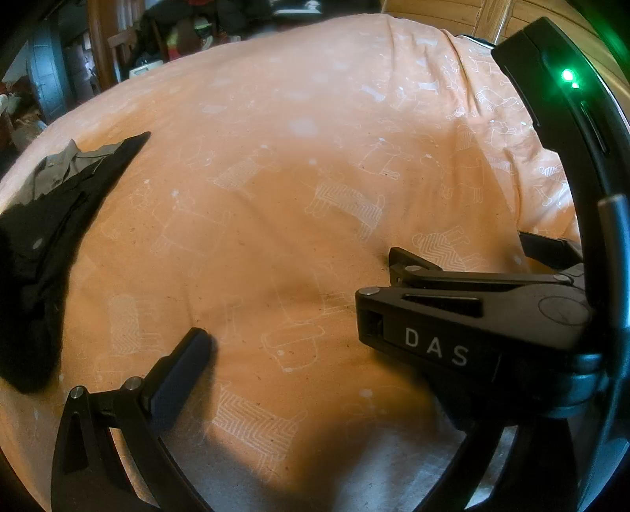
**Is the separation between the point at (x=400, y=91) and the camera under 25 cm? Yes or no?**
Yes

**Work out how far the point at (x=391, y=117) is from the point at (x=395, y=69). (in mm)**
~90 mm

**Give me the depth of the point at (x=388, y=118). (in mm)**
~115 mm

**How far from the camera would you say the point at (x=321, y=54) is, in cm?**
~15.3 cm

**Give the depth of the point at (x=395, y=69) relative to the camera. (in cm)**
~14.8 cm

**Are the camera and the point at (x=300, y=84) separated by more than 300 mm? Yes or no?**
No

